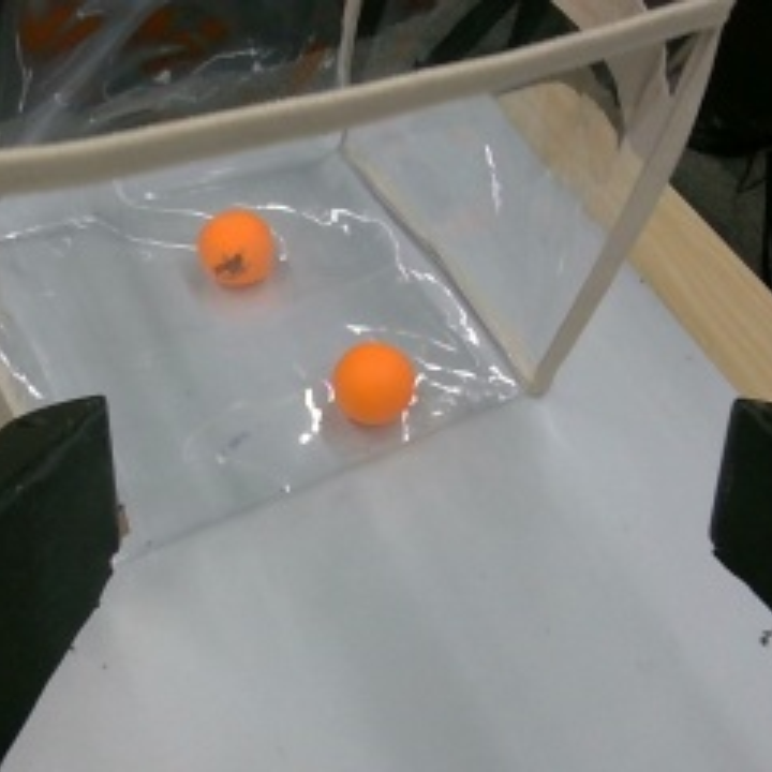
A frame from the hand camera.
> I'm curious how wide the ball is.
To grasp the ball, the gripper must open about 0.043 m.
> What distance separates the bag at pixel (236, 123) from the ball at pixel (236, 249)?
The direct distance between the bag and the ball works out to 0.242 m.
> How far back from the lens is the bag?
The estimated depth of the bag from the camera is 0.148 m.
